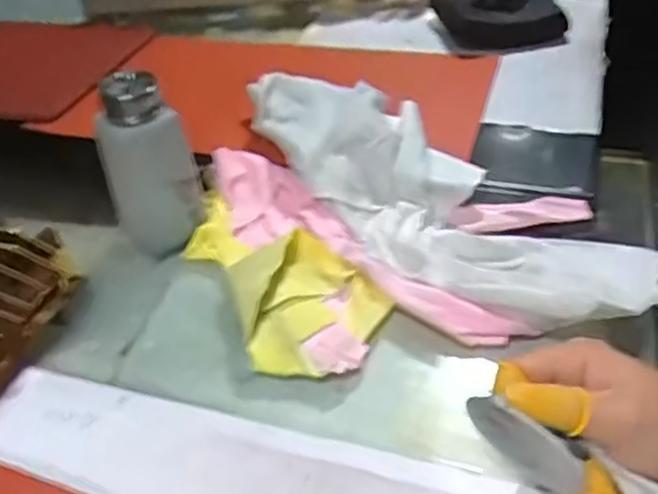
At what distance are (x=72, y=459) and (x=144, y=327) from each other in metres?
0.107

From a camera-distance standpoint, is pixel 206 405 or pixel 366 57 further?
pixel 366 57

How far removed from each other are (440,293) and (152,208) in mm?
222

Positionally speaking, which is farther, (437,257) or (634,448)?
(437,257)

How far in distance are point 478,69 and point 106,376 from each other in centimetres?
46.1

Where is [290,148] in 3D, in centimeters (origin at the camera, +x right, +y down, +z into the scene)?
(-3.1, -7.7, 54.6)

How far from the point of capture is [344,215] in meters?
0.512

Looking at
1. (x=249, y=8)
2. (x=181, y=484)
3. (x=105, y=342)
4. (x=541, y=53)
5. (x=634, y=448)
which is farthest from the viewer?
(x=249, y=8)

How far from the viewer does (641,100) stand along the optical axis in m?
0.876

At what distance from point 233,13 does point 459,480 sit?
64.0 cm

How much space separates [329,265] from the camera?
479mm

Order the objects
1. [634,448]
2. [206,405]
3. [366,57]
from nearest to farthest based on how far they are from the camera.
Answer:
[634,448] → [206,405] → [366,57]

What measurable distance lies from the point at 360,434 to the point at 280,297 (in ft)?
0.355

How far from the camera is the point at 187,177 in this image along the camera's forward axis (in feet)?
1.668

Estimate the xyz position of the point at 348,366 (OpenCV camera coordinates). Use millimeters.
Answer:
(12, 72, 417)

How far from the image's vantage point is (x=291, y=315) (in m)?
0.446

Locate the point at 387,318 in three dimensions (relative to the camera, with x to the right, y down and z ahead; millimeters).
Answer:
(38, 46, 447)

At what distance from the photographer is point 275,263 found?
1.485 feet

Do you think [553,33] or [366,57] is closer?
[553,33]

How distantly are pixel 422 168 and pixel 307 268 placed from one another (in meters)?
0.126

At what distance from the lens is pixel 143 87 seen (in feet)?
1.539

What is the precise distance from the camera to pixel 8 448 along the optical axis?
39.8 cm

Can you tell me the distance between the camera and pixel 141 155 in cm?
48.9
